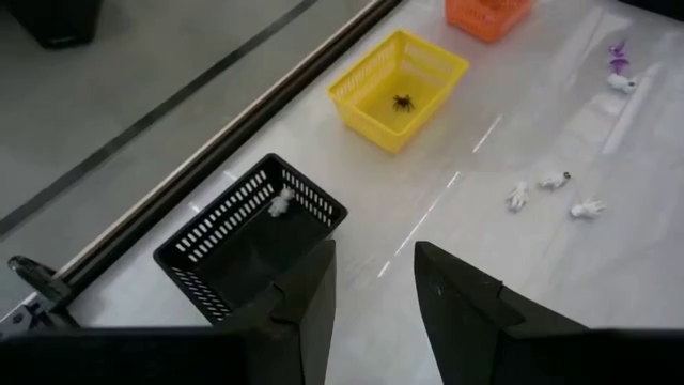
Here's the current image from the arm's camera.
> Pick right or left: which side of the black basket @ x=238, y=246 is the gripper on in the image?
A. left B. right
B.
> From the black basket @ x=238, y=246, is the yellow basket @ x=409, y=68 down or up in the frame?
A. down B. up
B.
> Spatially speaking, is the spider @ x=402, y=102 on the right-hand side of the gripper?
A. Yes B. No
A.
